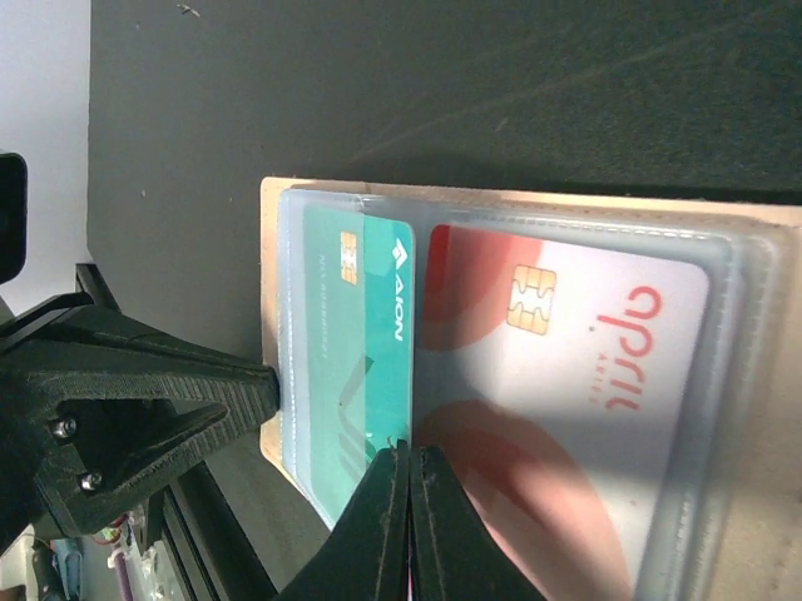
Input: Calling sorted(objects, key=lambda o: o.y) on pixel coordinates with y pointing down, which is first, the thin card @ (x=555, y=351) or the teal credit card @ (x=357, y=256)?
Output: The teal credit card
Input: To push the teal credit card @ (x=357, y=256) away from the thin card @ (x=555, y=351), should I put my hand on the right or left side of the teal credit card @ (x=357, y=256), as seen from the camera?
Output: Right
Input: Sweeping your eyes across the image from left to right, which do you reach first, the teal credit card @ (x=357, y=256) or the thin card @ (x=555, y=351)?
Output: The teal credit card
